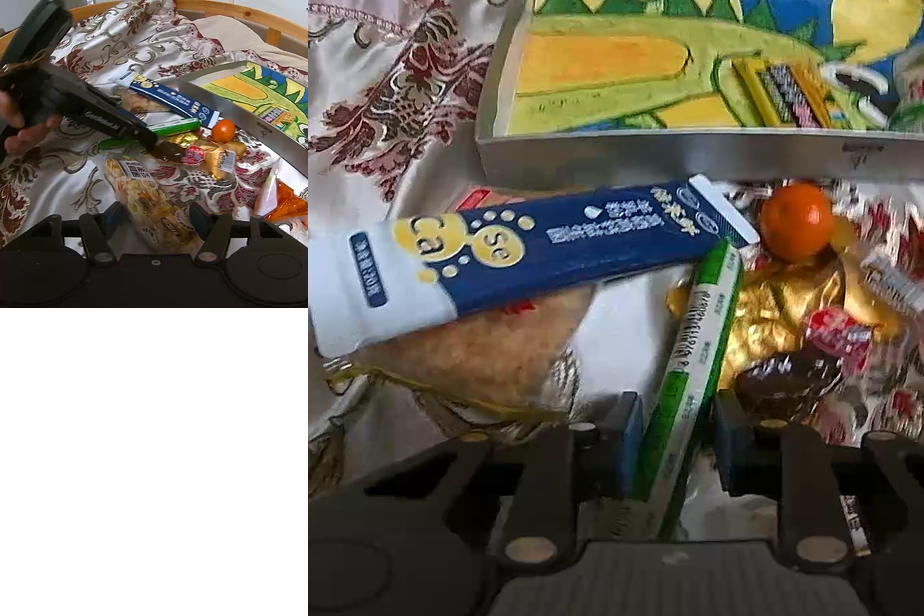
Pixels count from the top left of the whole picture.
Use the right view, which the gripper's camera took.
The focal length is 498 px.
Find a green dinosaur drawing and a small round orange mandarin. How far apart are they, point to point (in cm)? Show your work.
Green dinosaur drawing: at (630, 90), depth ≈ 28.6 cm
Small round orange mandarin: at (796, 221), depth ≈ 20.8 cm
Offset across the image ≈ 12.1 cm
Depth offset = 28.6 - 20.8 = 7.8 cm
Total distance = sqrt(offset across the image^2 + depth offset^2) = sqrt(12.1^2 + 7.8^2) = 14.4 cm
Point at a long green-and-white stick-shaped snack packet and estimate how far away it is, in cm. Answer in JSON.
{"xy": [690, 356], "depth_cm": 16.8}
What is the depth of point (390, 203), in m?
0.188
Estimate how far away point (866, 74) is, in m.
0.329
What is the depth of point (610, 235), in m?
0.174
